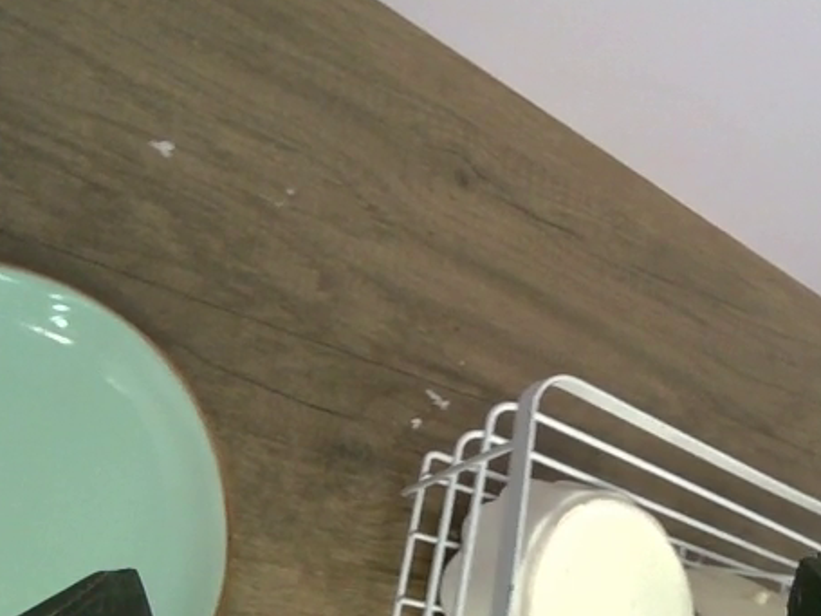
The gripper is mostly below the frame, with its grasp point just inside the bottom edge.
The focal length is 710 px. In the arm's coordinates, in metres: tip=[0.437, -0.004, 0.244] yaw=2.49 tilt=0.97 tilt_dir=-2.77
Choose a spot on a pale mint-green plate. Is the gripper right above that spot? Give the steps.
Pale mint-green plate: pixel (49, 457)
Where the gripper would land: (109, 609)
Offset right in the image ≈ -0.030 m
Offset up in the image ≈ 0.054 m
Image right, in the arm's axes = (cos(yaw), sin(yaw)) = (cos(2.49), sin(2.49)) = (-0.795, 0.606)
Image up, in the arm's axes = (-sin(yaw), cos(yaw)) = (-0.606, -0.795)
Move = offset right · image right + offset up · image up = -0.030 · (-0.795, 0.606) + 0.054 · (-0.606, -0.795) = (-0.009, -0.061) m
Target = tip + move = (0.437, -0.004) + (-0.009, -0.061) = (0.428, -0.065) m
Length of the move = √((-0.009)² + (-0.061)²) = 0.062 m
Lined up (within 0.02 m)? 0.062 ≥ 0.02, so no
